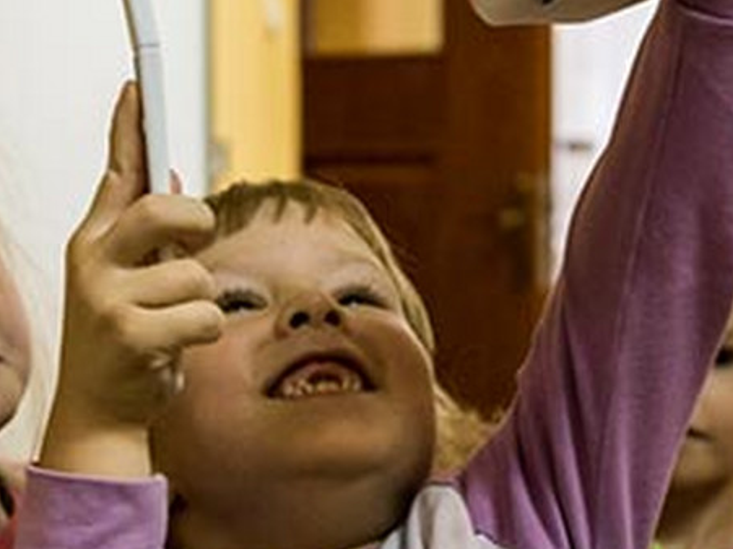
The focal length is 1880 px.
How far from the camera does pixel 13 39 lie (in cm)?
210

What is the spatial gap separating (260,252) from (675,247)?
21 cm

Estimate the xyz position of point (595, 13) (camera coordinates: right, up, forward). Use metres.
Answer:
(0.09, 0.10, 0.71)

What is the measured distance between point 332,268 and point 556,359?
0.13 meters

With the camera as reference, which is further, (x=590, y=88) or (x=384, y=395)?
(x=590, y=88)

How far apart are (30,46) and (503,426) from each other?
1.41 m

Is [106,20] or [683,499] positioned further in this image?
[106,20]

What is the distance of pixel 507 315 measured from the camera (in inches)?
126

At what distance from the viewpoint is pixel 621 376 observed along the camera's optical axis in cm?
77

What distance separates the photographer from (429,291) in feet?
10.8

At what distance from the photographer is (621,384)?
775 mm

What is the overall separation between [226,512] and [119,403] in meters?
0.16

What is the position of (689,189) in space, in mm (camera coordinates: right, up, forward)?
(131, 35, 756)

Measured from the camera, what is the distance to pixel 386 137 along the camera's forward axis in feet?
11.3

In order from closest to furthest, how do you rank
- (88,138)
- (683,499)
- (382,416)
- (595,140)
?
(382,416)
(683,499)
(88,138)
(595,140)

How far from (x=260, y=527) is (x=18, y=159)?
1.34 m

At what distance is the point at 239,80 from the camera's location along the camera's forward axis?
2930mm

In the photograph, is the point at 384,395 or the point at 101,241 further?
the point at 384,395

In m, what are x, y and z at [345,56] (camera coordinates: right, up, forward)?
(-0.04, 0.41, 3.56)

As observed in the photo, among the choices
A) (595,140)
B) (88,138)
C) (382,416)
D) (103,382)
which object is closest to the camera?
(103,382)

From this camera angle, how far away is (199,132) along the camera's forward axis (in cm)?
272

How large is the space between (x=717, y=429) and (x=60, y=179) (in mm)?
1024

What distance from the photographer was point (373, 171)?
11.3 ft
